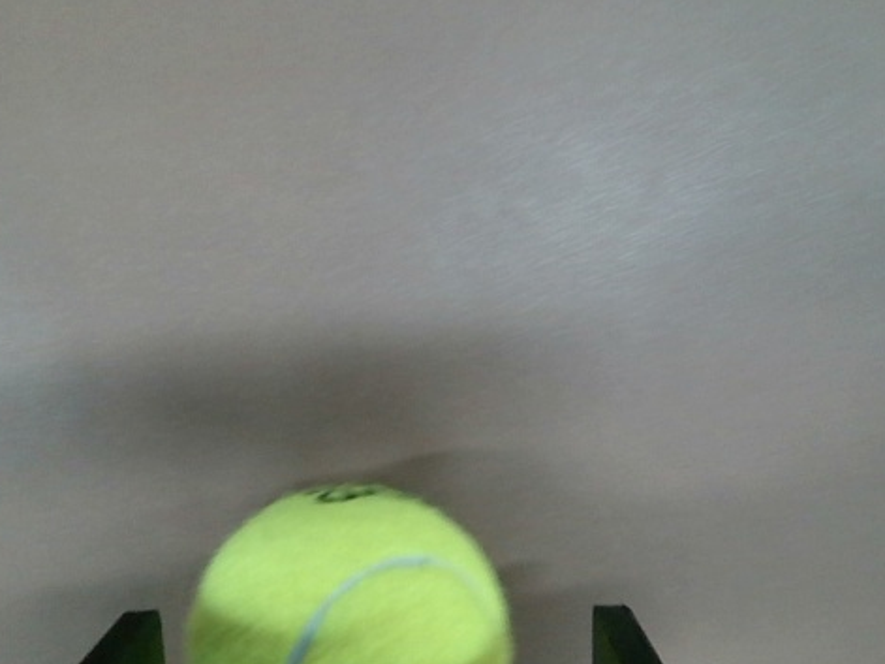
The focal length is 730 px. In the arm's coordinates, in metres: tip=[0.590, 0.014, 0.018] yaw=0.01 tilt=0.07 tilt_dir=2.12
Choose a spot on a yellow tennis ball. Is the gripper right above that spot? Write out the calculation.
Yellow tennis ball: pixel (350, 625)
Spot straight below the gripper: (379, 621)
Offset right in the image: about -0.002 m
Offset up in the image: about 0.014 m
Image right, in the arm's axes = (cos(yaw), sin(yaw)) = (cos(0.01), sin(0.01)) = (1.000, 0.010)
Image up, in the arm's axes = (-sin(yaw), cos(yaw)) = (-0.010, 1.000)
Move = offset right * image right + offset up * image up = -0.002 * (1.000, 0.010) + 0.014 * (-0.010, 1.000) = (-0.002, 0.014) m
Goal = tip + move = (0.590, 0.014) + (-0.002, 0.014) = (0.588, 0.028) m
Distance to move = sqrt((-0.002)^2 + 0.014^2) = 0.014 m
Lined up (within 0.02 m)? 0.014 < 0.02, so yes
